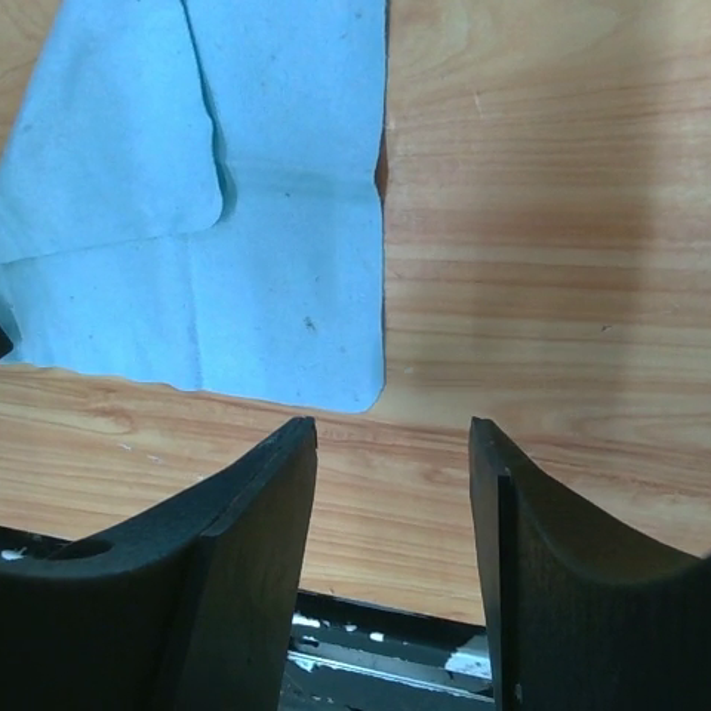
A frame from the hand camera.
how far forward along the tool axis is the light blue cloth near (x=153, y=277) relative to the finger tips
(A) 5.0cm (B) 53.2cm (C) 11.0cm (D) 24.2cm
=> A
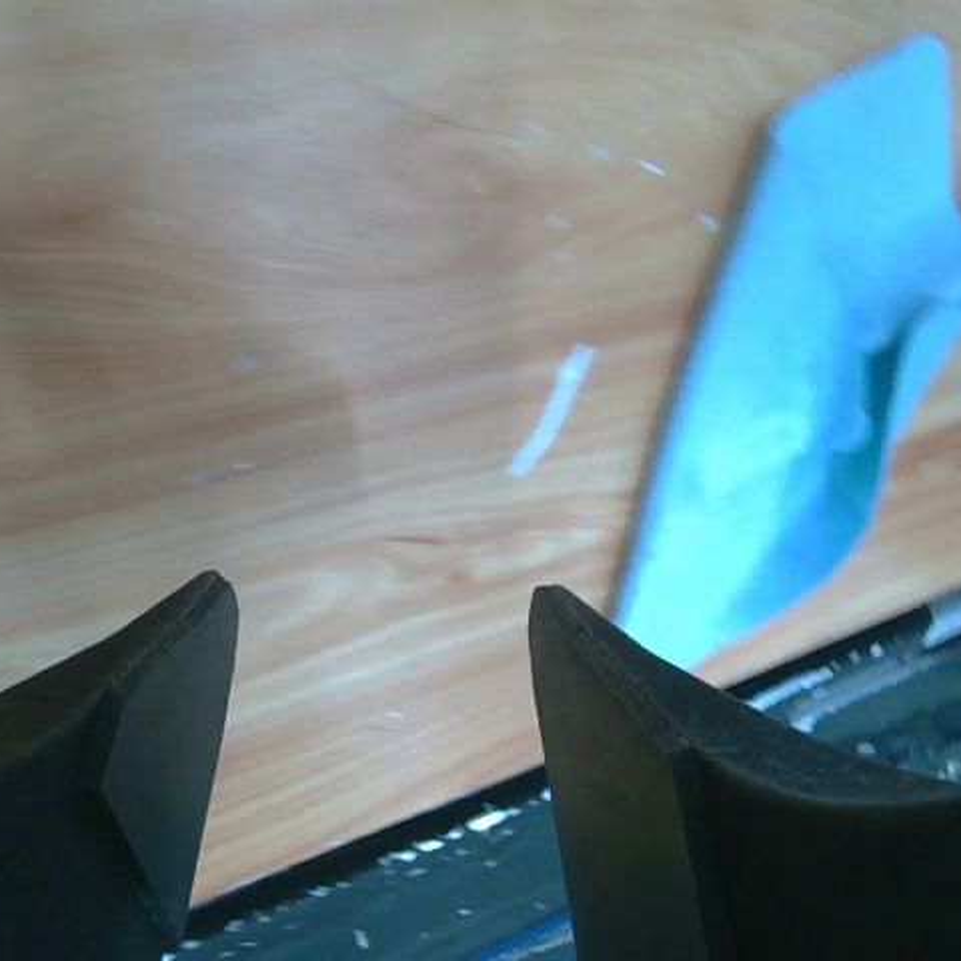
how far forward along the tool axis is the light blue cloth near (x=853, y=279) relative to the finger tips
(A) 1.8cm (B) 3.2cm (C) 10.3cm (D) 5.7cm
=> C
